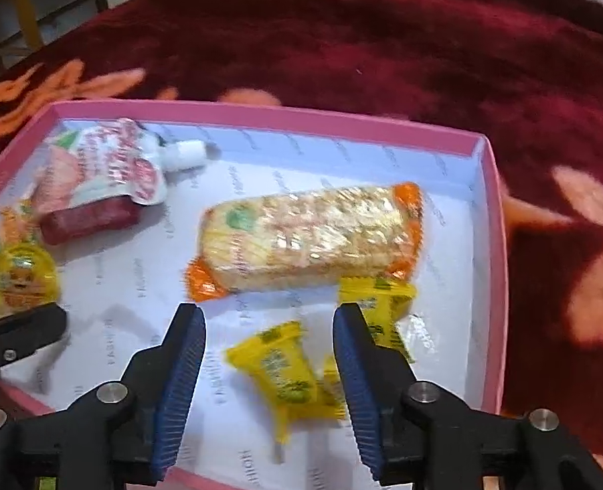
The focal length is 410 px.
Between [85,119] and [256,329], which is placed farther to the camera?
[85,119]

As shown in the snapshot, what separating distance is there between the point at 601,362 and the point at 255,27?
0.400 meters

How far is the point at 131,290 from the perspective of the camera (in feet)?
0.608

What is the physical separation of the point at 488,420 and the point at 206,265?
12.8 cm

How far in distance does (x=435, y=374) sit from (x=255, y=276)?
0.083m

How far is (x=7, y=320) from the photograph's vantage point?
0.133 m

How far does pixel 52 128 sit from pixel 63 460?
0.260 m

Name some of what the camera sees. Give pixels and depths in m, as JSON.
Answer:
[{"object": "dark red blanket", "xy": [504, 80], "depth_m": 0.308}]

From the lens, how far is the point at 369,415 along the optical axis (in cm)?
8.0

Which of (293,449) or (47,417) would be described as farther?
(293,449)

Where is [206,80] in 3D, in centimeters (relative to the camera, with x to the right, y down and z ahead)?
(-7.5, -13.0, 30.3)

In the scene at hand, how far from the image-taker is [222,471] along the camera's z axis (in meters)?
0.138

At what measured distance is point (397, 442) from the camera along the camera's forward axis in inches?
2.79

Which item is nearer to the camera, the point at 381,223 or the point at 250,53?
the point at 381,223

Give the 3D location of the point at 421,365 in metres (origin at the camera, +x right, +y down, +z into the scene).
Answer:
(0.049, 0.049, 0.157)

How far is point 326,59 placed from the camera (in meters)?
0.318

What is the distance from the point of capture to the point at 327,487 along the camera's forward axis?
0.436 ft

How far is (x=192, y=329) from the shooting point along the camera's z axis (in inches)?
4.19
